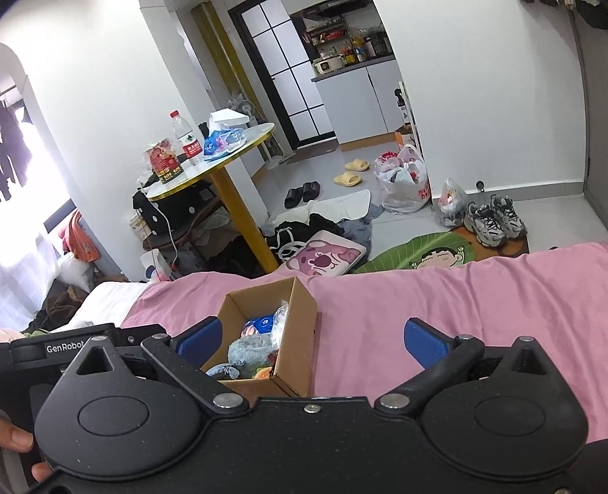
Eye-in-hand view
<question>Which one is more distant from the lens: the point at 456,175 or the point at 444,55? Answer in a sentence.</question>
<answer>The point at 456,175 lies farther out.</answer>
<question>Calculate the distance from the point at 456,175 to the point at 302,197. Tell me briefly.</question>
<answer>Approximately 110 centimeters.</answer>
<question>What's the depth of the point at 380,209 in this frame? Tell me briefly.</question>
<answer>154 centimeters from the camera.</answer>
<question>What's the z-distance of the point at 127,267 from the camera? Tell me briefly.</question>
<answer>153 centimeters.</answer>
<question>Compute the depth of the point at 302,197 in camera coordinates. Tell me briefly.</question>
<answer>200 centimeters from the camera.</answer>
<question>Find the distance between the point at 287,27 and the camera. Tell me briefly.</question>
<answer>Roughly 222 centimeters from the viewpoint.</answer>
